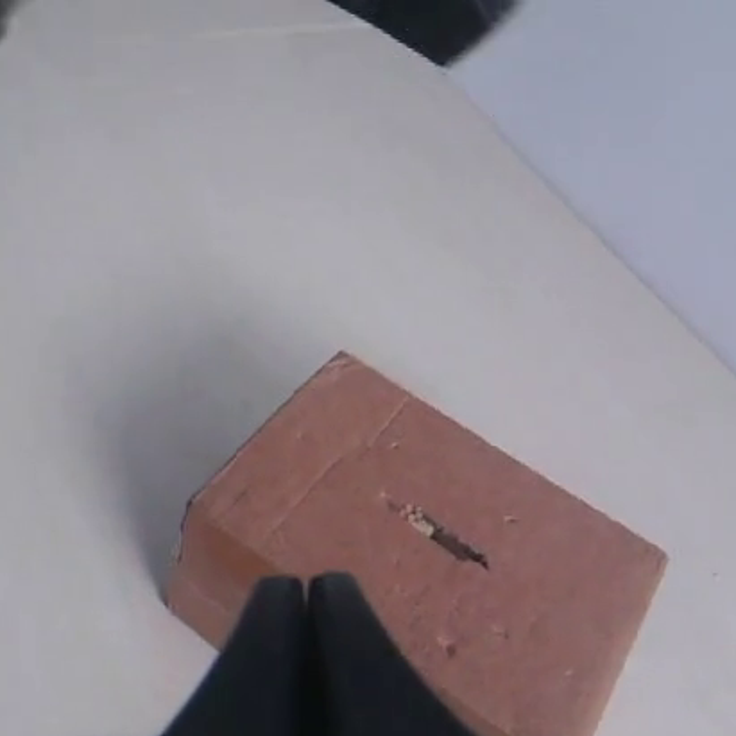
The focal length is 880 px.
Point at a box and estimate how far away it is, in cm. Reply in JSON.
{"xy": [505, 586], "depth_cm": 40.2}
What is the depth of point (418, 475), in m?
0.434
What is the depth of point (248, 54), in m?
0.866
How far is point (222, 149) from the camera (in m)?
0.758
